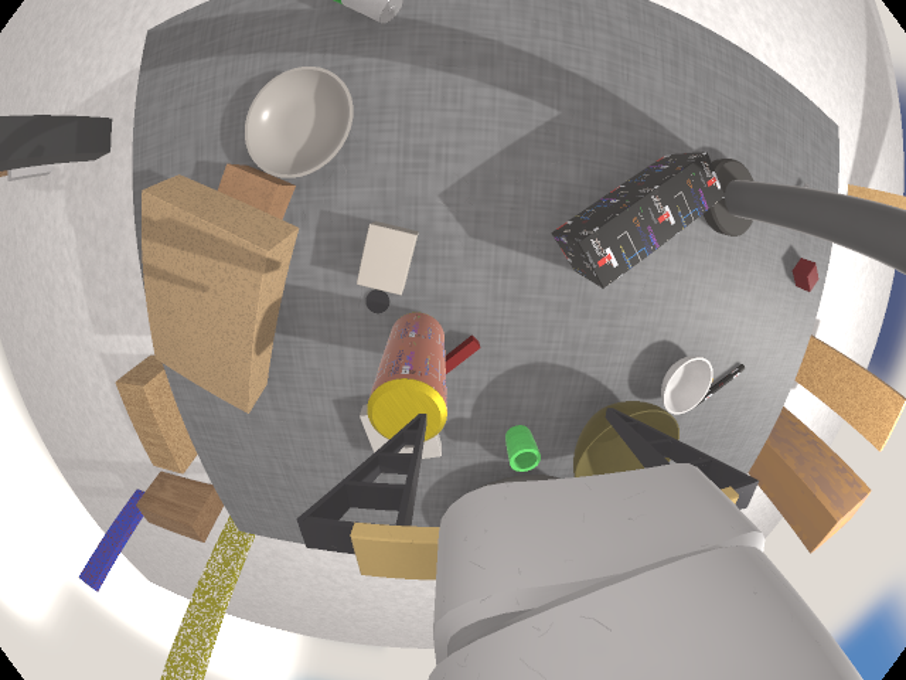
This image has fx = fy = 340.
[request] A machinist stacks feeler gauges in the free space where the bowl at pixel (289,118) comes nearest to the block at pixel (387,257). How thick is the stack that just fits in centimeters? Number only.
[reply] 6.5
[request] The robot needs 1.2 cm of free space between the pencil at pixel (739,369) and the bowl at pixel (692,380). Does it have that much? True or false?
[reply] True
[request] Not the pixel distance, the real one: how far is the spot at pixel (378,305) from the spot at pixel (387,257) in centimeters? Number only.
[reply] 6.2
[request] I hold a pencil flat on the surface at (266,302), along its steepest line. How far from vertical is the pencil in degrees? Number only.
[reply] 0
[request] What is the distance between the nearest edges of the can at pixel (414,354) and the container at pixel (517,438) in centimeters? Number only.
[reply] 12.9
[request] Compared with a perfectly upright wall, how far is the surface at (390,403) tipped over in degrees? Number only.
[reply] 90
